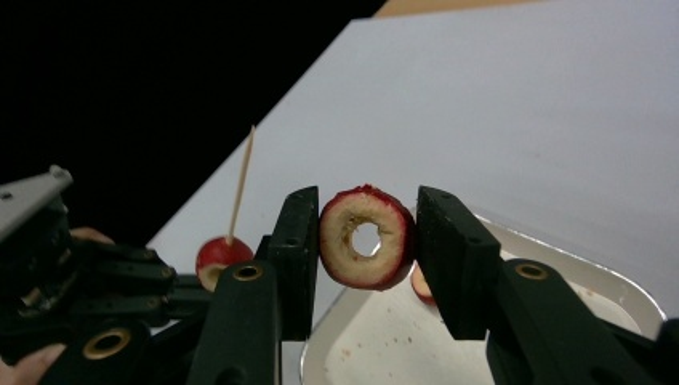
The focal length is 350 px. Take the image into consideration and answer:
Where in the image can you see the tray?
[561, 265]

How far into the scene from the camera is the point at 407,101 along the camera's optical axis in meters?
0.355

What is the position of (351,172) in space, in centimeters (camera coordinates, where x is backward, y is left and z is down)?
(-33.7, -1.3, -2.0)

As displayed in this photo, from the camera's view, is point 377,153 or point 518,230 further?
point 377,153

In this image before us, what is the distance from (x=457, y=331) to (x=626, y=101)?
23.8 centimetres

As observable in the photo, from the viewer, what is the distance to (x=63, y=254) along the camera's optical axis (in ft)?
0.689

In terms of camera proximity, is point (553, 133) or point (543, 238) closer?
point (543, 238)

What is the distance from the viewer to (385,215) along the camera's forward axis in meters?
0.085

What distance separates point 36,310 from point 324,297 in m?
0.175

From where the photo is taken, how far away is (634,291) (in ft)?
0.499

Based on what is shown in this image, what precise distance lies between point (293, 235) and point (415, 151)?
24.6 centimetres

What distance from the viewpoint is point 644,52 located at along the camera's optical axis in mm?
239

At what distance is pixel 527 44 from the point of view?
1.005 feet

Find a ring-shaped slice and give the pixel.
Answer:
(367, 238)

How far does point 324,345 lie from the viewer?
23.2cm

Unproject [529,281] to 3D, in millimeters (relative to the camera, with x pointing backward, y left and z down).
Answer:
(-65, -36, 17)

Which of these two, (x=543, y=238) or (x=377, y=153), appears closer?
(x=543, y=238)

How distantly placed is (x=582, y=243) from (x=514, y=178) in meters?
0.061

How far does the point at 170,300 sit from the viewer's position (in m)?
0.211
